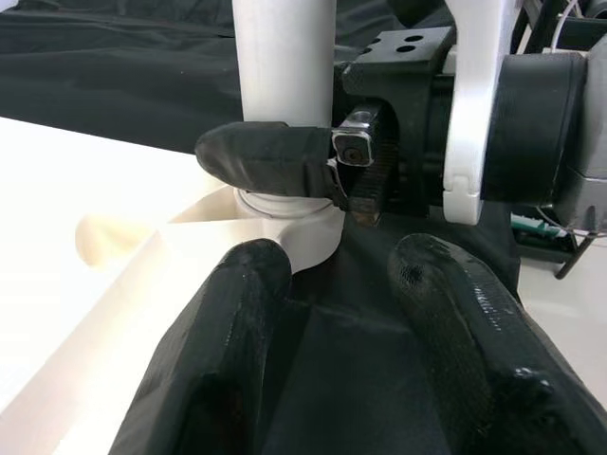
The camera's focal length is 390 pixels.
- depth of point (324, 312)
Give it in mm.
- 211 millimeters
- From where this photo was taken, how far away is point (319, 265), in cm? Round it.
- 23 centimeters
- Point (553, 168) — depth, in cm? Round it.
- 11 centimeters
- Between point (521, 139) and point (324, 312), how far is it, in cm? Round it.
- 14 centimeters
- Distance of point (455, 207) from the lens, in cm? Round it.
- 12 centimeters
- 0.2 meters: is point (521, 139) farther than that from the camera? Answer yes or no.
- no
